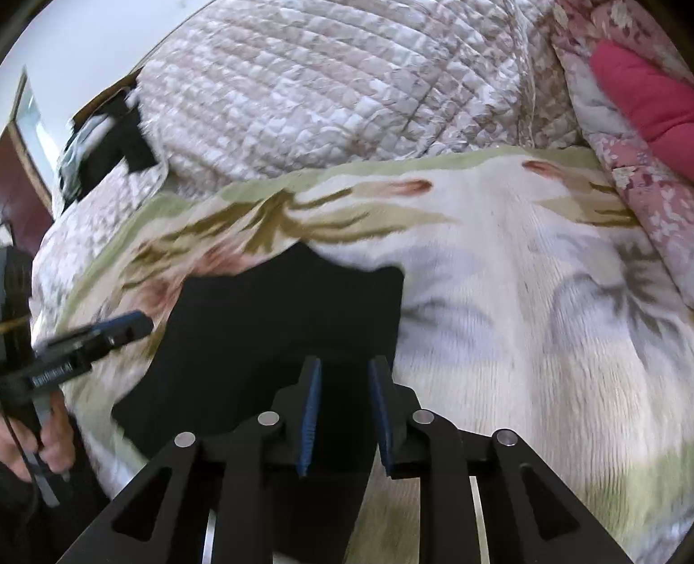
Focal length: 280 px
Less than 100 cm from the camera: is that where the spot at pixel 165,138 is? Yes.
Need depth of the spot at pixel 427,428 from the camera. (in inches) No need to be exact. 3 in.
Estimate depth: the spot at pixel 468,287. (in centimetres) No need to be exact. 19 cm.
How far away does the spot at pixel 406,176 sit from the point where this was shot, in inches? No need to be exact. 14 in.
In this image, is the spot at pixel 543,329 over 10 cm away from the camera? Yes.
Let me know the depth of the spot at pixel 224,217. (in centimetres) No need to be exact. 42 cm.
